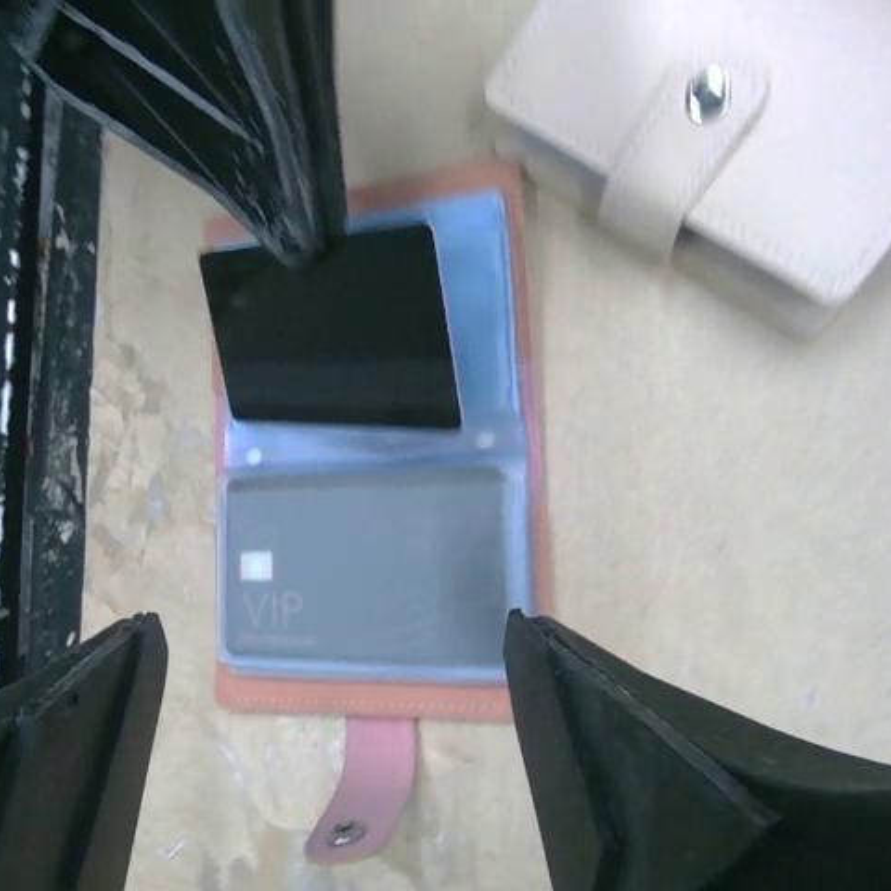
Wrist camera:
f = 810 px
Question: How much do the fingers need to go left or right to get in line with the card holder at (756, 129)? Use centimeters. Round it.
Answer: Right by 10 cm.

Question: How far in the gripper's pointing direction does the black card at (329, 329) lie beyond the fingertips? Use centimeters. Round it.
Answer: ~10 cm.

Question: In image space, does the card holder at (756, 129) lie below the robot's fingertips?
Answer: No.

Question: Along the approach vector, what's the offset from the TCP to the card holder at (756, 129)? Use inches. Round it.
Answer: ~4 in.

